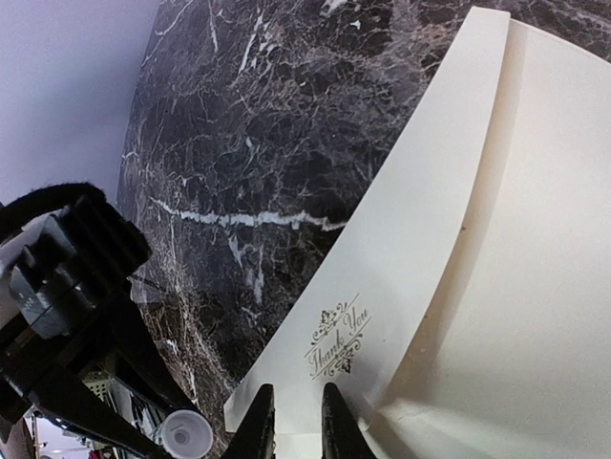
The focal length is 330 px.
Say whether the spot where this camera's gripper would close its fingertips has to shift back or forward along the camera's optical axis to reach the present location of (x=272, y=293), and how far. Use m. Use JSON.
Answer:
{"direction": "forward", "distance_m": 0.050}

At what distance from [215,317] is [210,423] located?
0.271 feet

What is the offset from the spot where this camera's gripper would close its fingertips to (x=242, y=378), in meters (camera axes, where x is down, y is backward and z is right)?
(0.027, -0.068, -0.029)

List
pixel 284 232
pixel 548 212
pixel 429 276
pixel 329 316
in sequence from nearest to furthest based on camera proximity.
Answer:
pixel 548 212 < pixel 429 276 < pixel 329 316 < pixel 284 232

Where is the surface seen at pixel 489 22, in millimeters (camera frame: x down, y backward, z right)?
(-59, -69, 55)

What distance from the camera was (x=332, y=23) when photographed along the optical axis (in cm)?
11.9

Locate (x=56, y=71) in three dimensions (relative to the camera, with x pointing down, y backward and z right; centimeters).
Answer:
(-27.6, -41.6, -41.6)

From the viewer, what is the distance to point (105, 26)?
0.430 m

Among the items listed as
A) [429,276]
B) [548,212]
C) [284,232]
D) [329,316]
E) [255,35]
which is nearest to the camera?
[548,212]

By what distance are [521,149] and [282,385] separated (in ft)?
0.406

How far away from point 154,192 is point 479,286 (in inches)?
12.06

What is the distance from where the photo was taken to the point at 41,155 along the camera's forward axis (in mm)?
452

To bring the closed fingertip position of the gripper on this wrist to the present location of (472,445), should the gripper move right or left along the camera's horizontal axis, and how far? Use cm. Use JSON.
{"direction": "right", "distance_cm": 4.8}

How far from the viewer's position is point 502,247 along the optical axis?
7.0 cm

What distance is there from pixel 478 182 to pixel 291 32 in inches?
4.65

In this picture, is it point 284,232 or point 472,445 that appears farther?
point 284,232

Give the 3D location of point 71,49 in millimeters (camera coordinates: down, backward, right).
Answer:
(-314, -415, -392)

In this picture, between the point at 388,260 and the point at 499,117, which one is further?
the point at 388,260

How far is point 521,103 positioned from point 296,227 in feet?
0.305

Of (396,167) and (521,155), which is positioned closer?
(521,155)

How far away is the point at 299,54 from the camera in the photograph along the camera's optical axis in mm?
135

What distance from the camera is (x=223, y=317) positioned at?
0.179 metres

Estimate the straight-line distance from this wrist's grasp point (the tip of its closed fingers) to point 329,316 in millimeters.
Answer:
31

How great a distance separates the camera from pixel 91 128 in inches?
19.15

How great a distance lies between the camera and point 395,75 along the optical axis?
96mm

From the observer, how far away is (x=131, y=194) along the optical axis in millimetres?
412

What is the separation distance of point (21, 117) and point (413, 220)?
63.5 cm
